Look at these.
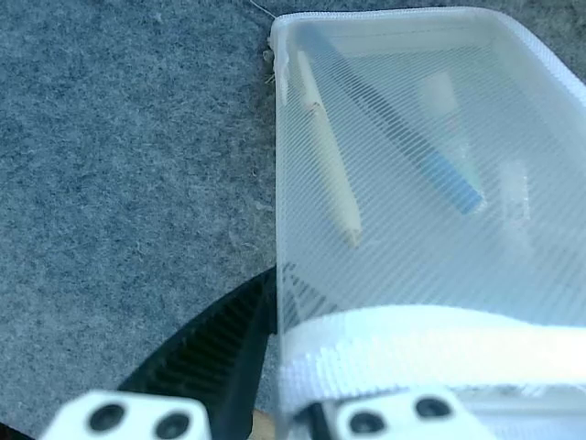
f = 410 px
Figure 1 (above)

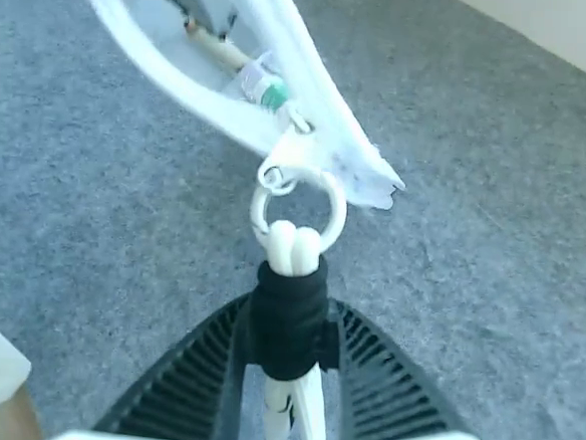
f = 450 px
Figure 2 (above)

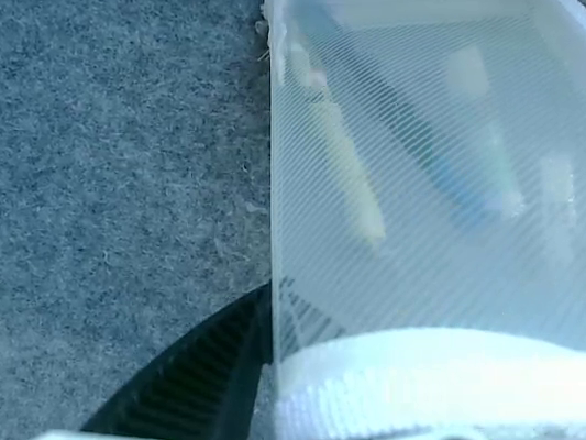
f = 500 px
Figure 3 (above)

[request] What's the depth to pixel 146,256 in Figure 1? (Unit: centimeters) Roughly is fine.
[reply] Roughly 28 cm from the viewpoint.
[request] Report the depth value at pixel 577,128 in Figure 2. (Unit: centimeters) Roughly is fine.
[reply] Somewhere near 36 cm.
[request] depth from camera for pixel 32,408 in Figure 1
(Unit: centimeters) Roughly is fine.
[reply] About 29 cm.
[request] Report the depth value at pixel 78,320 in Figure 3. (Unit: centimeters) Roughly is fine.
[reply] Depth: 28 cm.
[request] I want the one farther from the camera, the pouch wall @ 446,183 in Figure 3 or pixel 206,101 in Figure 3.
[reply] That's pixel 206,101 in Figure 3.
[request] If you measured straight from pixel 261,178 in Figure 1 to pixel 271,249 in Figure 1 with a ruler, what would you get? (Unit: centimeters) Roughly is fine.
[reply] I get 5 cm.
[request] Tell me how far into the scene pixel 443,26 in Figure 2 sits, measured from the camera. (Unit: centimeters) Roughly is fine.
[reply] Its depth is about 46 cm.
